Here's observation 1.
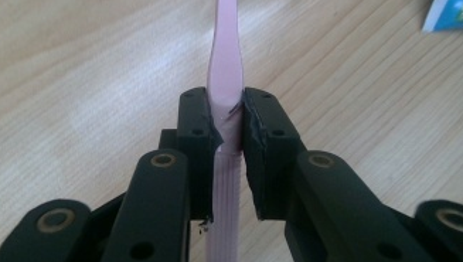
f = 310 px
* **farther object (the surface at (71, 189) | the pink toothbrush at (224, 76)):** The surface at (71, 189)
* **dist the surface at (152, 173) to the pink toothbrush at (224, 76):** 4.0 centimeters
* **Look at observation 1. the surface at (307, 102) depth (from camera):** 19.8 centimeters
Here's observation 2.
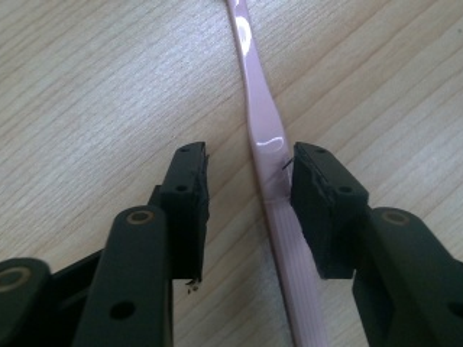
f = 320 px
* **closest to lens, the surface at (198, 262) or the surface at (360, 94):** The surface at (198, 262)
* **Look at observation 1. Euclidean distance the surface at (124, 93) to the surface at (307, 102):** 11.3 centimeters
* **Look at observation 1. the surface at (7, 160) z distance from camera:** 16.3 centimeters
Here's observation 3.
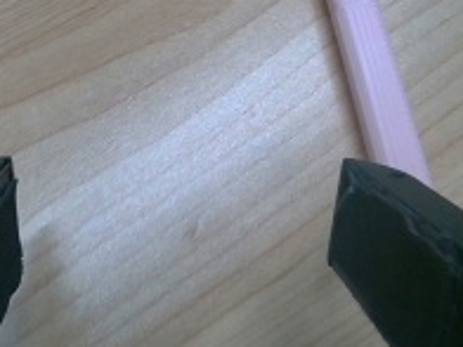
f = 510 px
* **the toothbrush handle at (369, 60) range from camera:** 14.8 centimeters
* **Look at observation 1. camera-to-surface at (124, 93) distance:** 17.7 centimeters
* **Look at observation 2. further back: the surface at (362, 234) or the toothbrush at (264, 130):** The toothbrush at (264, 130)
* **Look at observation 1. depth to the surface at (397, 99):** 21.0 centimeters
